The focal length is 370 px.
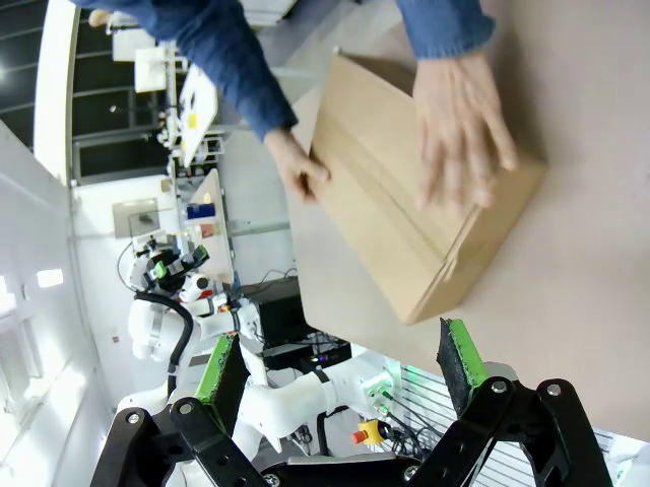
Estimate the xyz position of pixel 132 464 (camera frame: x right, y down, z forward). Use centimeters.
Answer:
(-5.0, 5.4, 7.5)

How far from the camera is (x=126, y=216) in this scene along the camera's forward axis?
14.709 feet

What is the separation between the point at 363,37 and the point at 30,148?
4.27 m

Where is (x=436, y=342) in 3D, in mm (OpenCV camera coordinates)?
(182, 148, 583)

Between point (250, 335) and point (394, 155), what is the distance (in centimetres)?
166.9

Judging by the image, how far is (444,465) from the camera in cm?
7.1

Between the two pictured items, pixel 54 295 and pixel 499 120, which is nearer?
pixel 499 120

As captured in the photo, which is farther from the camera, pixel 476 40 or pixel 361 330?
pixel 361 330

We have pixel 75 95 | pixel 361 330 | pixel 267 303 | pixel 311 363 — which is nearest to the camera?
pixel 361 330

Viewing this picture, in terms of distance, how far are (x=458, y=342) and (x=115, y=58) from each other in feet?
18.67

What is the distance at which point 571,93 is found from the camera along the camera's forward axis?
1.014 feet

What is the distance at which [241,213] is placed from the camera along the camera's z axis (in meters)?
3.99

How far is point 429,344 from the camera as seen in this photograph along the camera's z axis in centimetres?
60.0

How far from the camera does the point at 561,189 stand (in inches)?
13.75

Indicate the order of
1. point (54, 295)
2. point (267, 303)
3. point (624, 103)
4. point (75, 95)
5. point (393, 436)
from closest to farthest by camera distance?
point (624, 103), point (393, 436), point (267, 303), point (54, 295), point (75, 95)

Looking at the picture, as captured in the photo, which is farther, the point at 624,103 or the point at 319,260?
the point at 319,260

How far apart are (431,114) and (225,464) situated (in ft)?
1.11

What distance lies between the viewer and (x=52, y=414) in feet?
8.21

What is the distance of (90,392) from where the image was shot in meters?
3.63

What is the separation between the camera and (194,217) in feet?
5.70

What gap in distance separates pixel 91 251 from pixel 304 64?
364.5 centimetres

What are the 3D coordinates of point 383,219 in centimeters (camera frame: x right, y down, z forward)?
(7.7, -4.5, 48.9)

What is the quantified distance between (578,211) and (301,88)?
2617 mm
